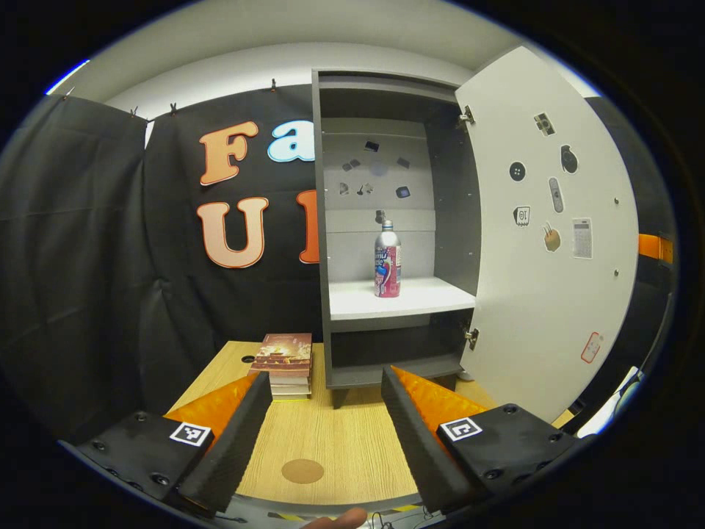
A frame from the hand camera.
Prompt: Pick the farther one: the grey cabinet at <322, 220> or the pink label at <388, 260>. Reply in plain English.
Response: Comparing the pink label at <388, 260> and the grey cabinet at <322, 220>, the more distant object is the pink label.

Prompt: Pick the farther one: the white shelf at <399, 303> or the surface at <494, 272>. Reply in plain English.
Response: Comparing the surface at <494, 272> and the white shelf at <399, 303>, the more distant object is the white shelf at <399, 303>.

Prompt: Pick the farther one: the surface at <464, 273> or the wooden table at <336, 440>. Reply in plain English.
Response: Comparing the wooden table at <336, 440> and the surface at <464, 273>, the more distant object is the surface at <464, 273>.

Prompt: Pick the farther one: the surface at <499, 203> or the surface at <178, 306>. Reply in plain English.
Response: Comparing the surface at <178, 306> and the surface at <499, 203>, the more distant object is the surface at <178, 306>.

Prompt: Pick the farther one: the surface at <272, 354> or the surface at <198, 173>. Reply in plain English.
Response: Comparing the surface at <198, 173> and the surface at <272, 354>, the more distant object is the surface at <198, 173>.

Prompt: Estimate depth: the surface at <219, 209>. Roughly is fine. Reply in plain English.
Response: The camera sees the surface at <219, 209> at a depth of 82 cm.

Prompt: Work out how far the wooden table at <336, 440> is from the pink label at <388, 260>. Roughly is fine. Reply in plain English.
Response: The Euclidean distance from the wooden table at <336, 440> to the pink label at <388, 260> measures 50 cm.

